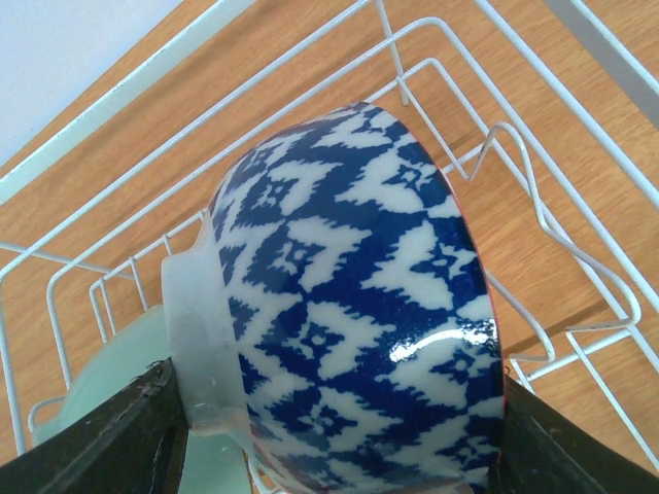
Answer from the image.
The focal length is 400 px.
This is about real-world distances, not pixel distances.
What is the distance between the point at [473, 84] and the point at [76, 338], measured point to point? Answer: They're about 33.5 centimetres apart.
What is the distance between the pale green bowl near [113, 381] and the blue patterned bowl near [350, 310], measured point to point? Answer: They're about 13.4 centimetres apart.
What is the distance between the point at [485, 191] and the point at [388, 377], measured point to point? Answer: They're about 18.2 centimetres apart.
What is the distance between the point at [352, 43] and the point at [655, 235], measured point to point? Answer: They're about 21.0 centimetres apart.
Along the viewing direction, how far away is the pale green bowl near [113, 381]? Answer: About 16.1 centimetres.
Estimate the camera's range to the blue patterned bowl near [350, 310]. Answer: I'd say 7.2 centimetres.
